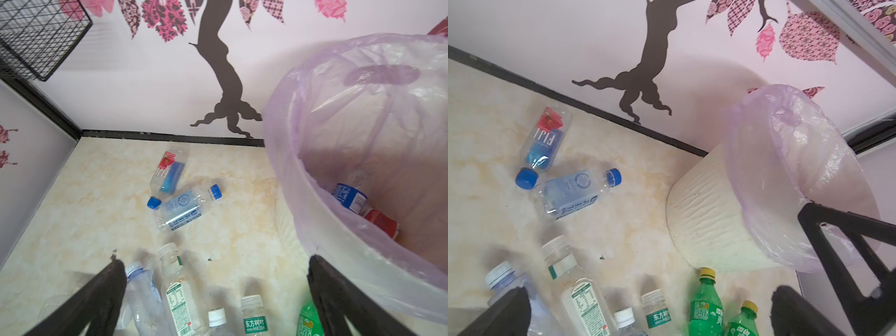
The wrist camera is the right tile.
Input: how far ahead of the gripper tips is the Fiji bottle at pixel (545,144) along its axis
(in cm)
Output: 34.9 cm
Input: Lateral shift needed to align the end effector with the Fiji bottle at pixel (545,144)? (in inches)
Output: 6.8 in to the left
